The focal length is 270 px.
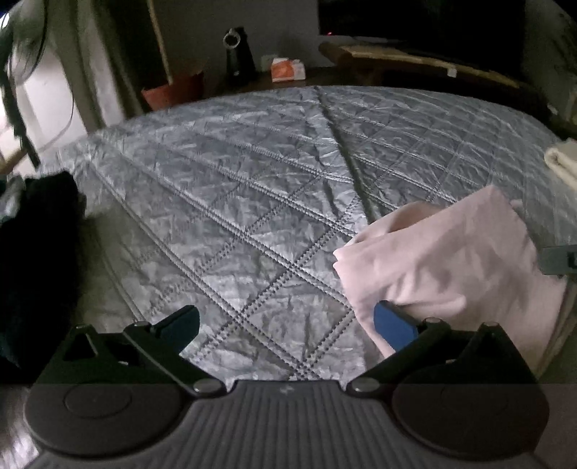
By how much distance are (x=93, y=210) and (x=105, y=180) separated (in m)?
0.07

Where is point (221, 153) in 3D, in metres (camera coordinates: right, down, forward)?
(-0.078, -0.111, 0.309)

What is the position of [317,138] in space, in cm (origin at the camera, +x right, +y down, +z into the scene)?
(3.8, -13.1, 31.4)

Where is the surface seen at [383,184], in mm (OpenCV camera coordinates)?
(95, -59, 246)

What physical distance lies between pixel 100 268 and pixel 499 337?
0.28m

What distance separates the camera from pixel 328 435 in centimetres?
4.3

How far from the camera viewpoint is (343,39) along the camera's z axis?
91.3 cm

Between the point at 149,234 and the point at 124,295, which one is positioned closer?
the point at 124,295

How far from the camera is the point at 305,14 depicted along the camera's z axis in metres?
0.91

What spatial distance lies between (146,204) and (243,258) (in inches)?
5.54

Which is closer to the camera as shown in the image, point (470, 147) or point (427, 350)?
point (427, 350)

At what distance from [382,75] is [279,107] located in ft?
2.23

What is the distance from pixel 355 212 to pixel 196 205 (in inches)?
5.78

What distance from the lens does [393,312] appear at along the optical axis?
119 mm

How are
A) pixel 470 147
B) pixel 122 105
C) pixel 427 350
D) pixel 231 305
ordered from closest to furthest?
pixel 427 350 → pixel 231 305 → pixel 470 147 → pixel 122 105

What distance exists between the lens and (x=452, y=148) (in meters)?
0.29

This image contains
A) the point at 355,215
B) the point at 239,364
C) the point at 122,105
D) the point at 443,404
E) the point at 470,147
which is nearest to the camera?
the point at 443,404

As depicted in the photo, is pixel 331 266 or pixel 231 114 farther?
pixel 231 114

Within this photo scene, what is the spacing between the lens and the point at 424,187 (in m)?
0.24

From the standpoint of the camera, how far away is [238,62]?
93.4 centimetres

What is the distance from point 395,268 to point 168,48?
1396 mm

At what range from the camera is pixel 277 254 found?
0.20 m

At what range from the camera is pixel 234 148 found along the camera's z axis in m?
0.32
